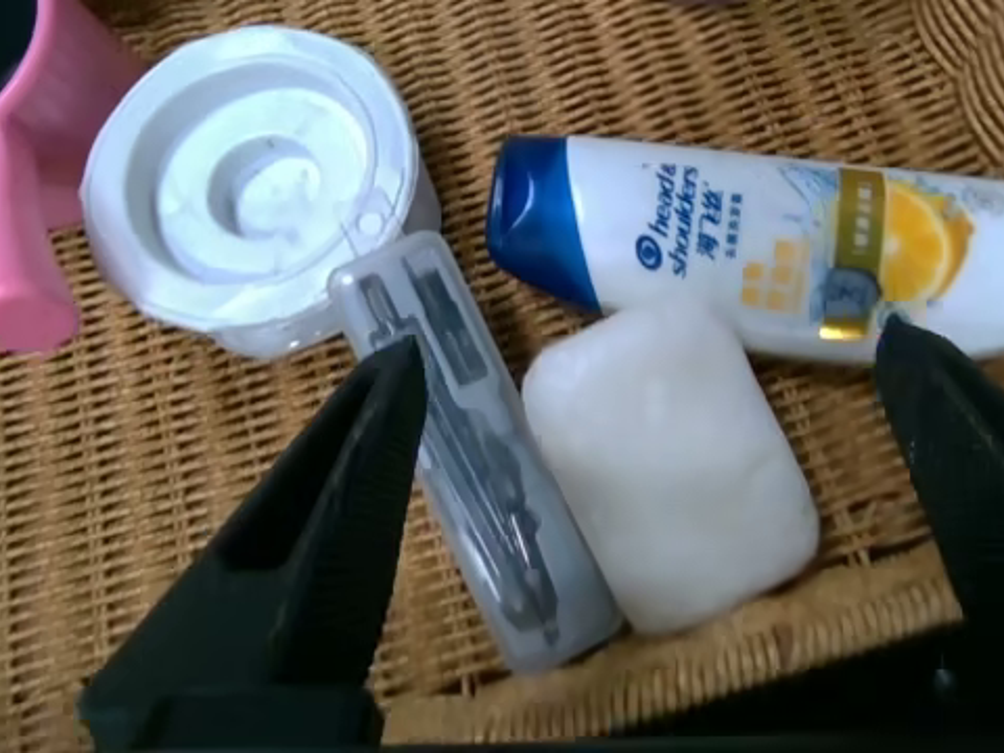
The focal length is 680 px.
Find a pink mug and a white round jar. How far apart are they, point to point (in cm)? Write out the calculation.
Pink mug: pixel (1, 231), depth ≈ 17.3 cm
White round jar: pixel (252, 178), depth ≈ 21.7 cm
Difference in the image plane ≈ 5.0 cm
Depth difference = 21.7 − 17.3 = 4.4 cm
Distance = √(difference in the image plane² + depth difference²) = √(5.0² + 4.4²) = 6.7 cm
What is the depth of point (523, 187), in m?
0.197
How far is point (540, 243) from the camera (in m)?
0.194
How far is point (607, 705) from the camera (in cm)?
14.2
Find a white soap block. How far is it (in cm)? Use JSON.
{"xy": [672, 471], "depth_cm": 17.9}
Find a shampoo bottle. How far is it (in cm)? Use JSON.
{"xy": [777, 231], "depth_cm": 18.8}
